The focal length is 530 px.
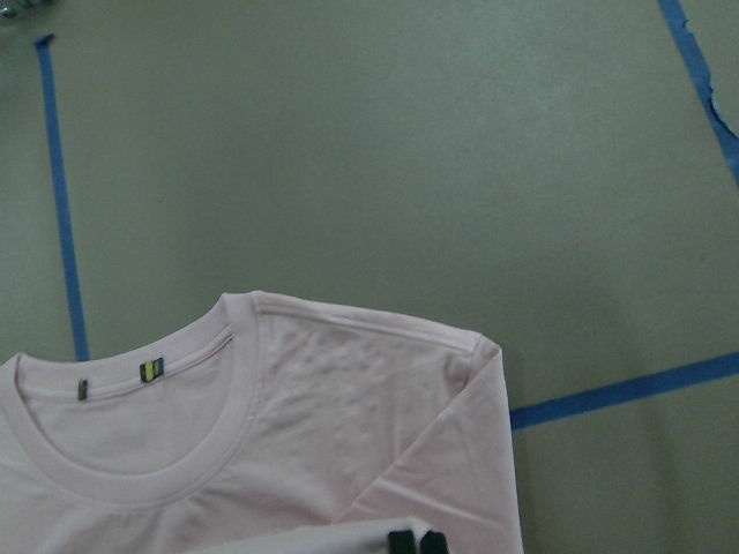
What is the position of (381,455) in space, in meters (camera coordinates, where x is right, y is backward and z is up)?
(0.006, -0.288, -0.097)

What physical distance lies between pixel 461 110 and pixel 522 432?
0.183 meters

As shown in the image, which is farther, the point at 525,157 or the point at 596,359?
the point at 525,157

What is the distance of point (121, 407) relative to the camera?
0.328 m

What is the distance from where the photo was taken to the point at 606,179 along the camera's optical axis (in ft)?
0.939

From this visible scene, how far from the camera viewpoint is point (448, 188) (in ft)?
1.005

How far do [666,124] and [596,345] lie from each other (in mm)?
125

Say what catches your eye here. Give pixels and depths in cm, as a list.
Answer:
- collar (208,427): 31.3 cm

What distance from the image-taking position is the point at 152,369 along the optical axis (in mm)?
327

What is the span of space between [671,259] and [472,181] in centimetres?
11.0

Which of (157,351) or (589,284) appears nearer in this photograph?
(589,284)

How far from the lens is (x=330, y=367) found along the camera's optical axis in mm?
302

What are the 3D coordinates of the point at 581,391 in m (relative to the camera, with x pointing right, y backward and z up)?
(0.107, -0.270, -0.059)

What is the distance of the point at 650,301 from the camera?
0.270m

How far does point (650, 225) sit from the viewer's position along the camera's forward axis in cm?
27.7

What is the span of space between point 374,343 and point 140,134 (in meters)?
0.219

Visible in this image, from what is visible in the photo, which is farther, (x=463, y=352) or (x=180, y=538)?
(x=180, y=538)

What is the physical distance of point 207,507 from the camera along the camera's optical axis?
303mm
